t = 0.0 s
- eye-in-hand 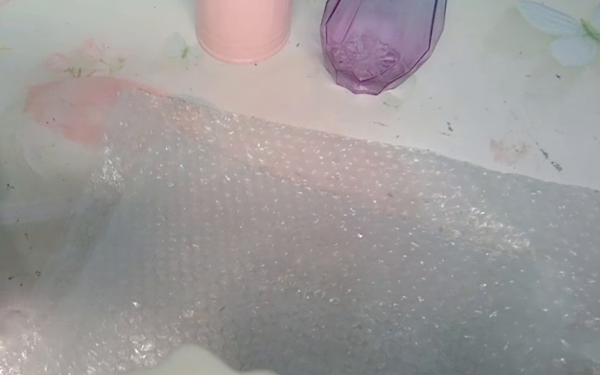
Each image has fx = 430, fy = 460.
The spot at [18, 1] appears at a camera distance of 42.8 cm.
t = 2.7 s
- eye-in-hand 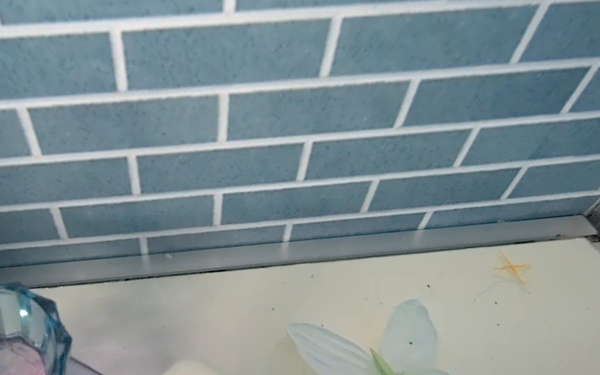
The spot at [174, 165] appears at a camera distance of 30.2 cm.
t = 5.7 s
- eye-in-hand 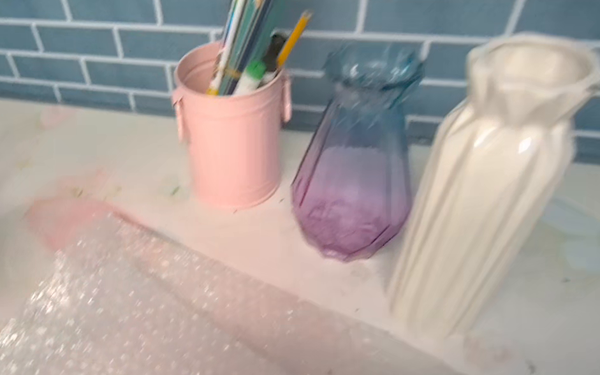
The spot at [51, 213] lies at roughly 40.2 cm from the camera.
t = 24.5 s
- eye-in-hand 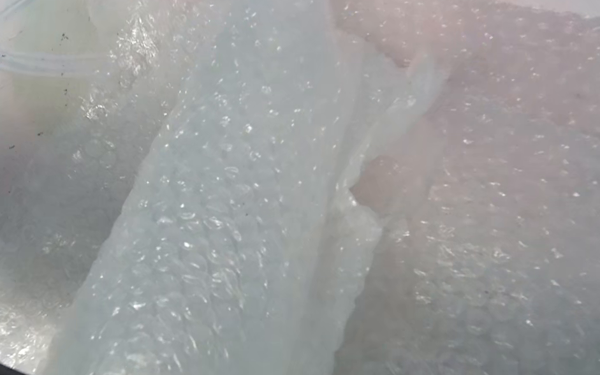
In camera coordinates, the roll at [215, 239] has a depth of 13.9 cm.
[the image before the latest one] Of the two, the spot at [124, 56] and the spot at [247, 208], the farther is the spot at [124, 56].
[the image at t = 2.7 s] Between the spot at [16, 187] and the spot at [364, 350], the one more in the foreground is the spot at [16, 187].
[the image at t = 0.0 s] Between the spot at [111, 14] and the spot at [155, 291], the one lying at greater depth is the spot at [111, 14].
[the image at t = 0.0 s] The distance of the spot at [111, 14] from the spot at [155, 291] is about 29.7 cm.
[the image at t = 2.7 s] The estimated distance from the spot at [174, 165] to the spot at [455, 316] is 23.6 cm.
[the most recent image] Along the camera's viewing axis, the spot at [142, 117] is 26.2 cm out.
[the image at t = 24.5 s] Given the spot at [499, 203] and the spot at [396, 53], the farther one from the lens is the spot at [396, 53].
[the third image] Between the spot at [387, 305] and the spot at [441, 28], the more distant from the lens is the spot at [441, 28].
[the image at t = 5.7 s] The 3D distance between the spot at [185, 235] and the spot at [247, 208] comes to 6.8 cm.
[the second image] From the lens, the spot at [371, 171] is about 36.9 cm away.
